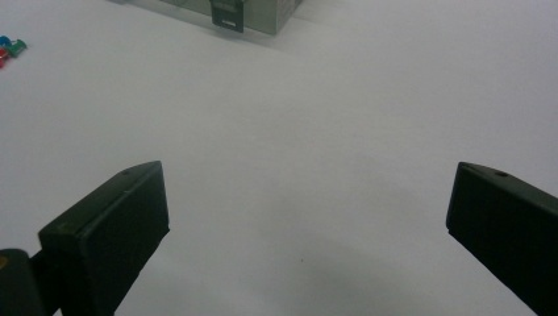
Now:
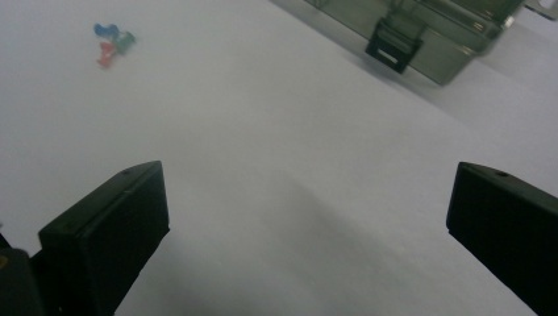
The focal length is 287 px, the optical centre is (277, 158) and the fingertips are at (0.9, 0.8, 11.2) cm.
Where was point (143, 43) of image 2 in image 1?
[34, 49]
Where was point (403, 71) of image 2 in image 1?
[243, 31]
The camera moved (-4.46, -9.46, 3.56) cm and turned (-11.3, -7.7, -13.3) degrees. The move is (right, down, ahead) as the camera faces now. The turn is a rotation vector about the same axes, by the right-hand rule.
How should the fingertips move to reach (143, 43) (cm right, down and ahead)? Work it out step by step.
Same point in image 1: (34, 49)
Lens distortion: small
Without the rotation = (34, 49) rotated by (11.3, 7.7, 13.3) degrees = (108, -59)
Shift in y = -59 - 43 = -102 px
Pixels from centre = -59 - 158 = -217 px
Depth = (focal length * move down - pixels from centre * move ahead) / shift = (287 * (-9.46) - (-217) * 3.56) / (-102) = (-2715.02 - (-772.52)) / (-102) = -1942.5 / (-102) = 19.0 cm
Right of the camera ~ -9.1 cm
Down from the camera ~ -7.7 cm
Offset = (right, down, depth) - fingertips = (-9.1, -7.7, 19.0) - (0.9, 0.8, 11.2) = (-10.0, -8.5, 7.8) cm
If I closed now, would that point be between the fingertips? no
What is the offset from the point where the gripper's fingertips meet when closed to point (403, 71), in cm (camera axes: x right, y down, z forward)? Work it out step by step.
Same point in image 1: (243, 31)
Lens distortion: small
Without the rotation = (243, 31) rotated by (11.3, 7.7, 13.3) degrees = (321, -44)
Shift in y = -44 - 71 = -115 px
Pixels from centre = -44 - 158 = -202 px
Depth = (focal length * move down - pixels from centre * move ahead) / shift = (287 * (-9.46) - (-202) * 3.56) / (-115) = (-2715.02 - (-719.12)) / (-115) = -1995.9 / (-115) = 17.4 cm
Right of the camera = (x - centre x) * depth / focal length = (403 - 277) * 17.4 / 287 = 7.6 cm
Down from the camera = (y - centre y) * depth / focal length = (71 - 158) * 17.4 / 287 = -5.3 cm
Offset = (right, down, depth) - fingertips = (7.6, -5.3, 17.4) - (0.9, 0.8, 11.2) = (6.7, -6.1, 6.2) cm
If I closed now, would that point be between the fingertips? no
